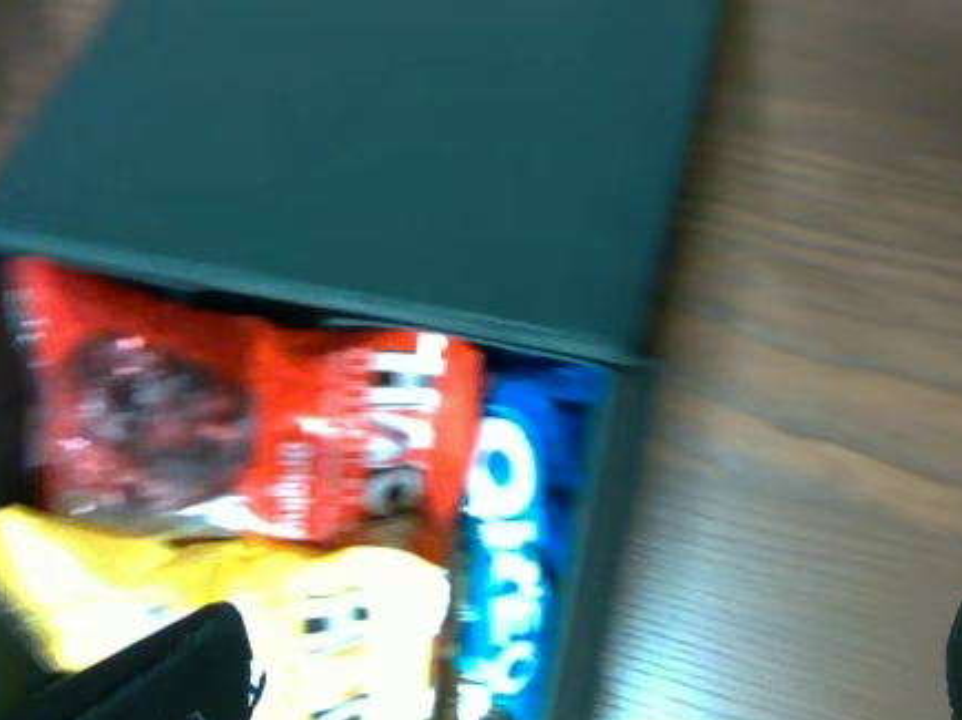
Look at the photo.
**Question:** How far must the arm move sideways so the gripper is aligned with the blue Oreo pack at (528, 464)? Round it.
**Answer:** 0.02 m left

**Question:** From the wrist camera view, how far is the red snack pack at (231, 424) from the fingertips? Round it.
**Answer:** approximately 0.18 m

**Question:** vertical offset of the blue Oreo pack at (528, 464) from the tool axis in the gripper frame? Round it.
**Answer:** 0.04 m down

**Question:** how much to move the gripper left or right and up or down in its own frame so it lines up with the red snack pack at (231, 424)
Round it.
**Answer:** 0.11 m left, 0.03 m down

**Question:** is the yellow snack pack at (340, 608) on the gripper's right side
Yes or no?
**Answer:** no

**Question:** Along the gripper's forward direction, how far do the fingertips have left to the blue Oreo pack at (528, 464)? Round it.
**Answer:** approximately 0.12 m

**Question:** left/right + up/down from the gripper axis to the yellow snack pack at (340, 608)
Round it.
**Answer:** 0.07 m left, 0.07 m down

